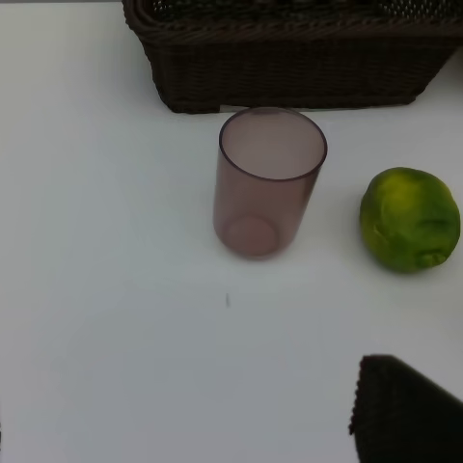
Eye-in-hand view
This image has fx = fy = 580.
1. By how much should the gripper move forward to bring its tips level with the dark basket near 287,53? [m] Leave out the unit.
0.384
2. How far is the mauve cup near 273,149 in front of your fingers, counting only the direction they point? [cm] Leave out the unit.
28.3
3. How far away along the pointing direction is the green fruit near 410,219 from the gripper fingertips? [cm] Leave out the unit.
26.8
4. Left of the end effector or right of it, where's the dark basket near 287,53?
right
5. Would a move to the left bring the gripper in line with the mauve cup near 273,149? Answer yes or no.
no
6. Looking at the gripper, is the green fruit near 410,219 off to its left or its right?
right
